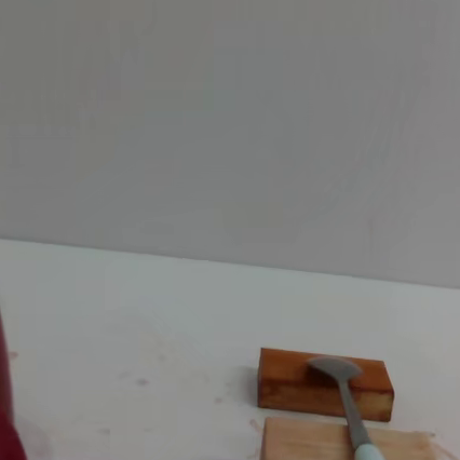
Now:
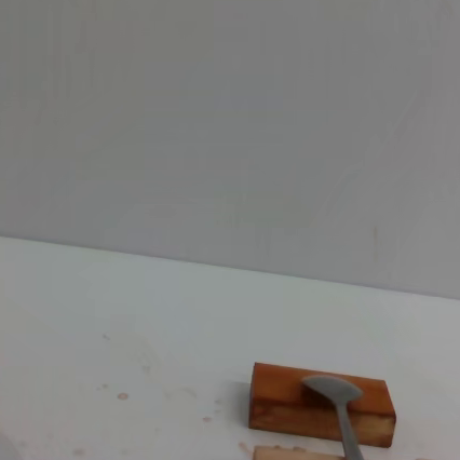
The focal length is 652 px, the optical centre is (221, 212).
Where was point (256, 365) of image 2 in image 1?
[262, 350]
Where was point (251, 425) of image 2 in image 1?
[260, 405]
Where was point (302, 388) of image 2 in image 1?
[306, 368]
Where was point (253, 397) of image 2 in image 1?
[261, 379]
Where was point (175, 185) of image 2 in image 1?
[179, 185]
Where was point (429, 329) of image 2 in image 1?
[423, 315]
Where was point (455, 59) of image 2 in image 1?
[440, 60]
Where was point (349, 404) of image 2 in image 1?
[350, 381]
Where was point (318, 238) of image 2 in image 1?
[316, 232]
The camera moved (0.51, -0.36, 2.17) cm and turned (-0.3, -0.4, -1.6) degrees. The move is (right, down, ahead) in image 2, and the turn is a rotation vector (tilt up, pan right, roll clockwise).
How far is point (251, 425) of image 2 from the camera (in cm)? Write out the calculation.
Match in image 1: (260, 405)
Lens distortion: small
With the camera's turn undone = (260, 405) rotated by (0.3, 0.4, 1.6) degrees = (259, 402)
Disparity in y = 402 - 425 = -23 px
Pixels from centre = 402 - 212 = 190 px
Depth = (focal length · move down - pixels from centre · move ahead) / disparity = (652 · (-0.36) - 190 · 2.17) / (-23) = (-234.72 - 412.3) / (-23) = -647.02 / (-23) = 28.1 cm
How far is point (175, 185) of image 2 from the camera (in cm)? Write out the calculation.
Match in image 1: (179, 185)
Lens distortion: small
With the camera's turn undone = (179, 185) rotated by (0.3, 0.4, 1.6) degrees = (184, 180)
Disparity in x = 184 - 175 = 9 px, too small to triangulate
Estimated depth ≈ 42.6 cm
